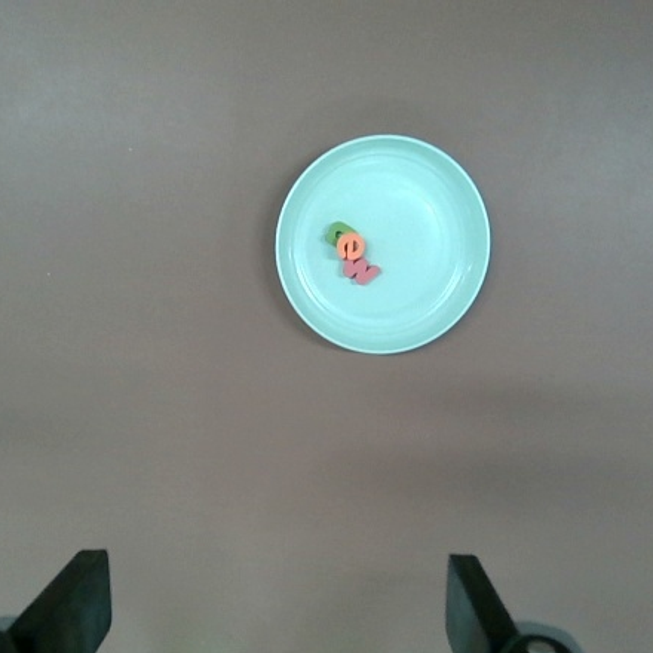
The width across the blue plate at (x=395, y=189) works out to 7.7 inches.
